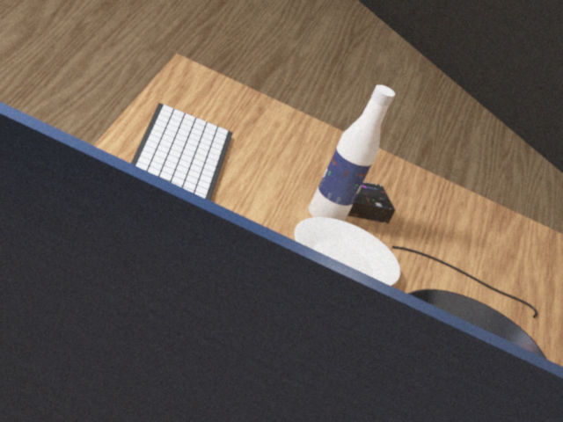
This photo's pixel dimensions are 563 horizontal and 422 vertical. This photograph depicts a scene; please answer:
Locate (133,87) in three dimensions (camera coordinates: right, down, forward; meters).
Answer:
(-0.428, -0.357, 3.925)

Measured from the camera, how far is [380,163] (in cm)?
235.2

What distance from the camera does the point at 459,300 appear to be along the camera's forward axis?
1.98m

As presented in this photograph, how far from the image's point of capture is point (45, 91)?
3707mm

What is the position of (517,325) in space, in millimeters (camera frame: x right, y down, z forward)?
(343, 167, 1973)

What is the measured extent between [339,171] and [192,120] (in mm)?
274

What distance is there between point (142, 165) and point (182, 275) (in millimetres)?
696

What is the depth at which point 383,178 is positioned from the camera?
231.0 centimetres

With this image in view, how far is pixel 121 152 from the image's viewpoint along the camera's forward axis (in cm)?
204.9

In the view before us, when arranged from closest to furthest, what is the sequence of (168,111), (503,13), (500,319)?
(500,319) < (168,111) < (503,13)

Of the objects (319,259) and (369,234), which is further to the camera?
(369,234)

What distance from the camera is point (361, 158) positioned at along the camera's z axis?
2044 mm

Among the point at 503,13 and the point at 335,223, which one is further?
the point at 503,13

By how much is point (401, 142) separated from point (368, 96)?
28.0 cm

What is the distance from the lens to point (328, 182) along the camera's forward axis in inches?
81.79

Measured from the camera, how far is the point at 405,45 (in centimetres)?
503.5

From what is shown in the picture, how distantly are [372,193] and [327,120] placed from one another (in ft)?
6.80
